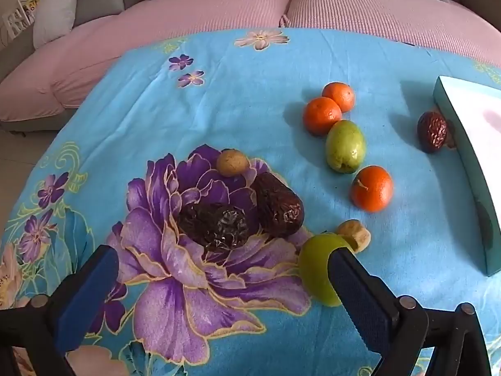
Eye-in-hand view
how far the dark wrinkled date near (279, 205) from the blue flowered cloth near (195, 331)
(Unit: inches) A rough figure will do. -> 4 in.
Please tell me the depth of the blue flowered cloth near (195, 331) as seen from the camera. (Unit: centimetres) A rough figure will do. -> 15 cm.
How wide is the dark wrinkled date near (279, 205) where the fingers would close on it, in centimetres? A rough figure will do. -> 3 cm.
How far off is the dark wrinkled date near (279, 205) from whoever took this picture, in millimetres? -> 169 mm.
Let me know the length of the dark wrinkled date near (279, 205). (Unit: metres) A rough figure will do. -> 0.05 m.
